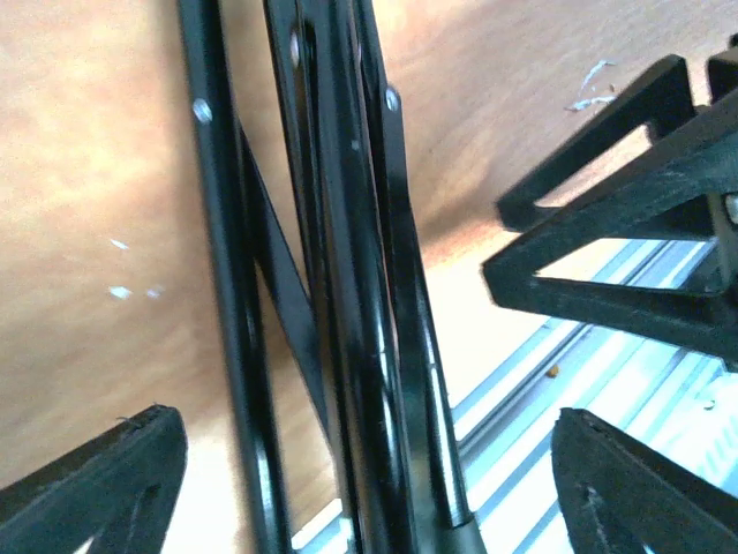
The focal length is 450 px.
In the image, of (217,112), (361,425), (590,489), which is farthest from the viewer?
(217,112)

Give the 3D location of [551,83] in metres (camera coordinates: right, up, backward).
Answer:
(0.090, 0.092, -0.217)

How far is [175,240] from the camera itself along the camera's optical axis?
0.458 ft

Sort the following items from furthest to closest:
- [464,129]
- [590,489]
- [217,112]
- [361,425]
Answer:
[464,129] → [217,112] → [361,425] → [590,489]

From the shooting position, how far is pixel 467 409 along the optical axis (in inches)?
7.55

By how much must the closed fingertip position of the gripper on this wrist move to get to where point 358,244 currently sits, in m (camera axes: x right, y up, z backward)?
(-0.002, 0.041, -0.019)

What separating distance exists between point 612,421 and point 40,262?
257 millimetres

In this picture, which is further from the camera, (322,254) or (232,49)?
(232,49)

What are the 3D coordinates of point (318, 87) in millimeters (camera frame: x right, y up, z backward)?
(-12, 47, -114)

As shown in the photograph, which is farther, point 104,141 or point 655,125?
point 655,125

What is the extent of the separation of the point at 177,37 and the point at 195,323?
90 millimetres

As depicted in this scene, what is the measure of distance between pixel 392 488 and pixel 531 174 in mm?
124

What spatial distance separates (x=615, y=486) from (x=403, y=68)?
15.9 cm

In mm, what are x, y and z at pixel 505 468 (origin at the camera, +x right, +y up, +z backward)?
(62, -86, -200)

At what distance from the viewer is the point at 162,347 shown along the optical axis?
137 mm

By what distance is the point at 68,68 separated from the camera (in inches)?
5.01

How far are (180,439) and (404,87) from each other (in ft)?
0.484

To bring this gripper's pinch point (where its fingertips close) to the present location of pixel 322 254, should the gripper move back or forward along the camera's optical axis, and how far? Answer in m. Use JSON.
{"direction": "forward", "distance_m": 0.023}

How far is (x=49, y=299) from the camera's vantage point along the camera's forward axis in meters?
0.124

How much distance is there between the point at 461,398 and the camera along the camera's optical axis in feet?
0.623

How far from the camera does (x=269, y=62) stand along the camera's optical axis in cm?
15.4

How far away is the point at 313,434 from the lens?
0.521 ft

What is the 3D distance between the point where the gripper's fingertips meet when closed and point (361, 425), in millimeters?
17

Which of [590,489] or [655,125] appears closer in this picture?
[590,489]

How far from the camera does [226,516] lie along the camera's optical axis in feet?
0.476

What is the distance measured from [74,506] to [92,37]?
0.417 ft

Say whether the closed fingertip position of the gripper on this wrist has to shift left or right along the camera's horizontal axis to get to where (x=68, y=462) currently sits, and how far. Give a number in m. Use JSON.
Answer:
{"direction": "left", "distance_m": 0.045}
